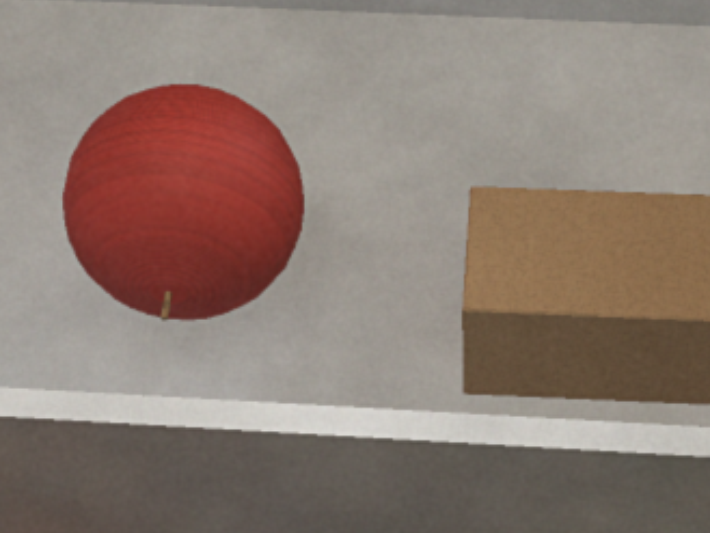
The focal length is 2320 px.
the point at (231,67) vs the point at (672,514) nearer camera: point at (672,514)
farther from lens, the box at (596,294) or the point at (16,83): point at (16,83)
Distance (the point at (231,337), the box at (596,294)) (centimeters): 13.7
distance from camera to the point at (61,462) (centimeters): 62.5
